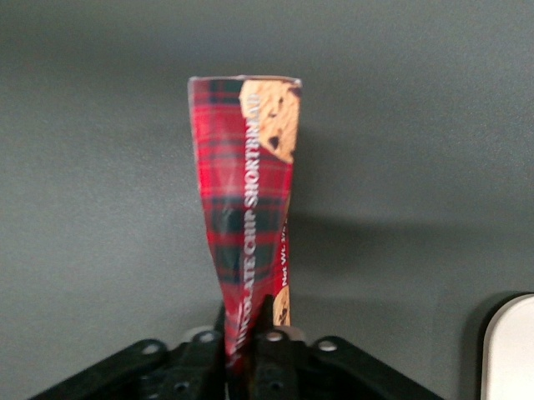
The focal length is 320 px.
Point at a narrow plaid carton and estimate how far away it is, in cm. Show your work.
Position in the image: (244, 116)
Edge pixels: (244, 76), (244, 369)
Apparent size = 369 - 76 = 293 px
Real size: about 10.3 cm
Depth = focal length * real size / apparent size = 320 * 10.3 / 293 = 11.2 cm
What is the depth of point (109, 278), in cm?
20.1
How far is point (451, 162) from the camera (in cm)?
21.3
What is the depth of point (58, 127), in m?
0.198
